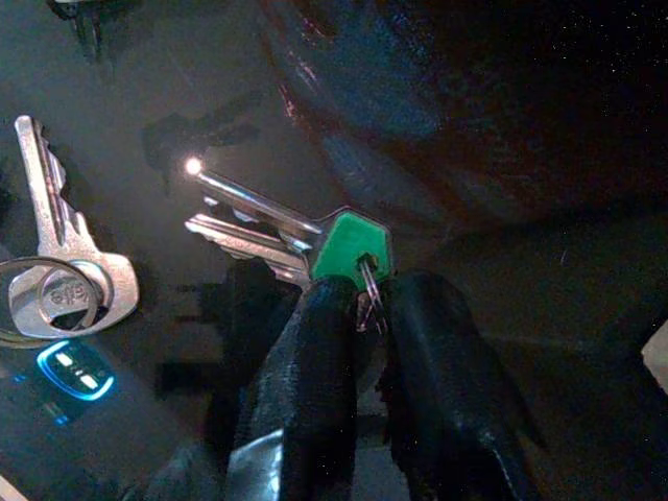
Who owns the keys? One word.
Unknown

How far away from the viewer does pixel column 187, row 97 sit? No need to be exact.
4 in

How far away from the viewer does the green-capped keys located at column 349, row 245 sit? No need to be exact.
4 in

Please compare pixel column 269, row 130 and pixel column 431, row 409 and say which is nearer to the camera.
pixel column 431, row 409

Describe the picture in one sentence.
A dark gripper is at a bunch of keys, one with a green head, on a dark, shiny surface, with a silver key on a ring to the left.

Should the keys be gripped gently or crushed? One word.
Gently

